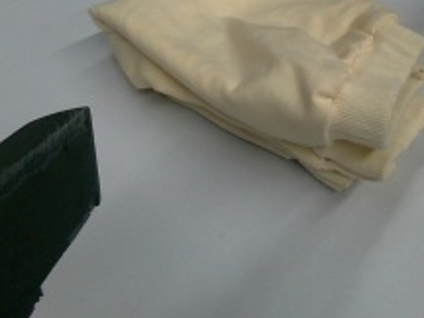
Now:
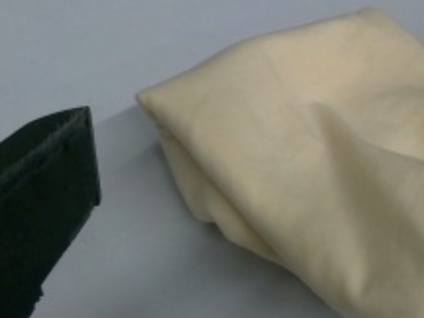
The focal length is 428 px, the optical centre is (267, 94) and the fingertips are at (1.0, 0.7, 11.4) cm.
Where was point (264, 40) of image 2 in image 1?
out of view
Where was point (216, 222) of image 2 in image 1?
[150, 85]
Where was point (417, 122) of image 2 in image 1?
[297, 18]
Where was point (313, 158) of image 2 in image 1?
[216, 40]
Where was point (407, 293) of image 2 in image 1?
[260, 82]
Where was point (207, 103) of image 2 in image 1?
[138, 8]
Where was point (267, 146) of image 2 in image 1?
[182, 33]
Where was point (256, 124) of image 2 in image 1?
[174, 21]
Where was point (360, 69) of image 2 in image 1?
out of view
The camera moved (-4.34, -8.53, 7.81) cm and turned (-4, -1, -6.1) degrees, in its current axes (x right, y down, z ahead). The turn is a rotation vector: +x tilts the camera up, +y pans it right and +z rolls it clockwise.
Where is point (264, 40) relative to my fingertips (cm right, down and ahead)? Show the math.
In image 1: out of view, so can't triangulate
Estimated depth ~ 22.7 cm
Right of the camera = (x - centre x) * depth / focal length = (264 - 267) * 22.7 / 428 = -0.2 cm
Down from the camera = (y - centre y) * depth / focal length = (40 - 94) * 22.7 / 428 = -2.9 cm
From the fingertips = (right, down, depth) - fingertips = (-0.2, -2.9, 22.7) - (1.0, 0.7, 11.4) = (-1.2, -3.6, 11.3) cm
Would closing now pinch that exact spot? no
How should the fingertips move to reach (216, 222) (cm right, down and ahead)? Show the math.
In image 1: (150, 85)
Lens distortion: small
With the camera's turn undone = (150, 85) rotated by (4, 1, 6.1) degrees = (161, 43)
Disparity in y = 43 - 222 = -179 px
Pixels from centre = 43 - 94 = -51 px
Depth = (focal length * move down - pixels from centre * move ahead) / disparity = (428 * (-8.53) - (-51) * 7.81) / (-179) = (-3650.84 - (-398.31)) / (-179) = -3252.53 / (-179) = 18.2 cm
Right of the camera = (x - centre x) * depth / focal length = (216 - 267) * 18.2 / 428 = -2.2 cm
Down from the camera = (y - centre y) * depth / focal length = (222 - 94) * 18.2 / 428 = 5.4 cm
From the fingertips = (right, down, depth) - fingertips = (-2.2, 5.4, 18.2) - (1.0, 0.7, 11.4) = (-3.2, 4.7, 6.8) cm
Would closing now pinch that exact spot? no
